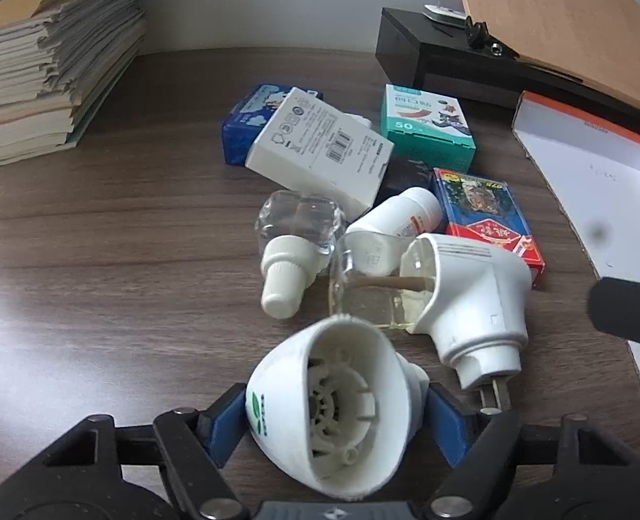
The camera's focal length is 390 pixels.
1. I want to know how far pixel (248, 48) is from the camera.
roughly 0.496 meters
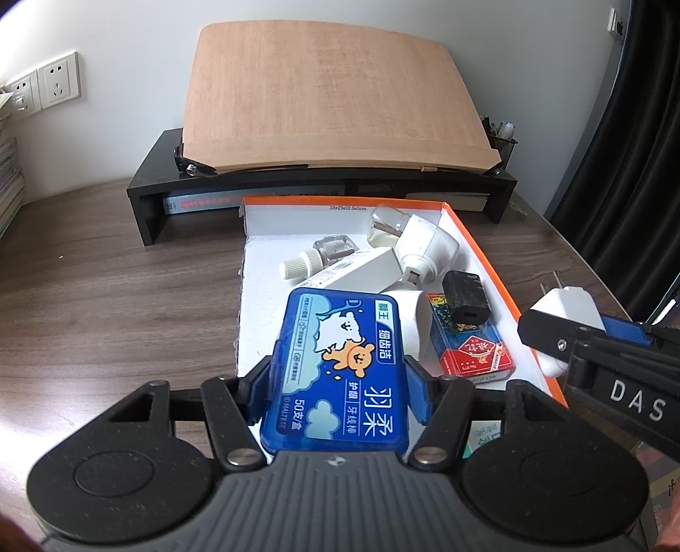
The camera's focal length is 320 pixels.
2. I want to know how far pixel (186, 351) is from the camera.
roughly 0.232 meters
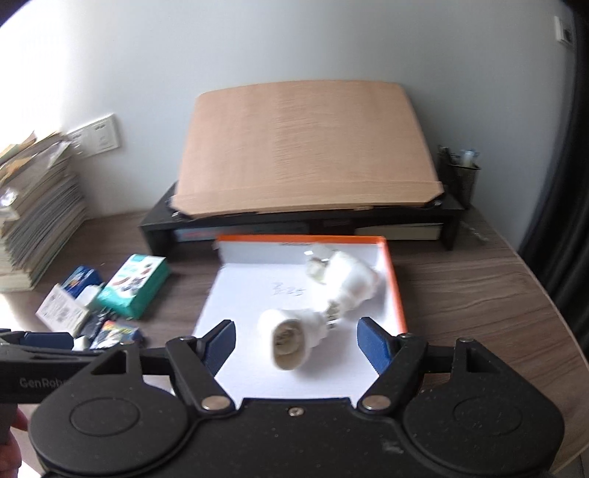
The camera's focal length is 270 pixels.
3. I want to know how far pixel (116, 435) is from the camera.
roughly 0.038 meters
